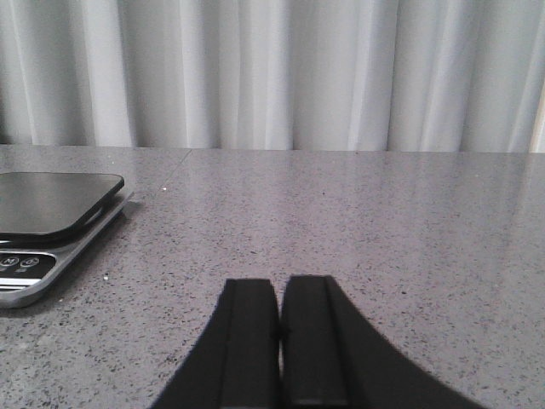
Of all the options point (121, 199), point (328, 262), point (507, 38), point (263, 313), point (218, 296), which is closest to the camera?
point (263, 313)

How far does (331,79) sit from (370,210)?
1.020 feet

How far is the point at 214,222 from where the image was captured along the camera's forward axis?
438 millimetres

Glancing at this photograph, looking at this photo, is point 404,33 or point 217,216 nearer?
point 217,216

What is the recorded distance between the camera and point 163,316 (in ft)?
0.954

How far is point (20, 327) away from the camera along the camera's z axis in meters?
0.277

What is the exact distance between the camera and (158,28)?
68.8 cm

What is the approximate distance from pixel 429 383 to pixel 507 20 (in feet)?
2.458

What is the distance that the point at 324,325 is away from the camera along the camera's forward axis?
8.8 centimetres

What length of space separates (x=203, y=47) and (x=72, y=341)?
53.3cm

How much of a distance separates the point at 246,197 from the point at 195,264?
0.166 meters

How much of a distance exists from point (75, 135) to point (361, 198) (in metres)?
0.528

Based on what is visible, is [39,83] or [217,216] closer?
[217,216]

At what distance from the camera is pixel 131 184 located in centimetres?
54.1

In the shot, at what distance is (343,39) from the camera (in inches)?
26.60

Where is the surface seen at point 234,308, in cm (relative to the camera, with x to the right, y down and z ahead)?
(-0.8, 2.5, 9.3)

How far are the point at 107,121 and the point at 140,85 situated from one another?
0.084 metres

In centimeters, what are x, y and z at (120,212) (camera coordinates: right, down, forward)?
(-16.1, 1.9, 45.3)

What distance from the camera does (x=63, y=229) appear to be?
1.091 feet

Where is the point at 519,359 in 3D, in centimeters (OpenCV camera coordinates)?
(15.1, 10.0, 25.7)

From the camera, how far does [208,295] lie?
0.315m

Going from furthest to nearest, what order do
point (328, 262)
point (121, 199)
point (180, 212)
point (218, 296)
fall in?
point (180, 212), point (121, 199), point (328, 262), point (218, 296)

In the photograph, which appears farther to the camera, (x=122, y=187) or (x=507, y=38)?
(x=507, y=38)
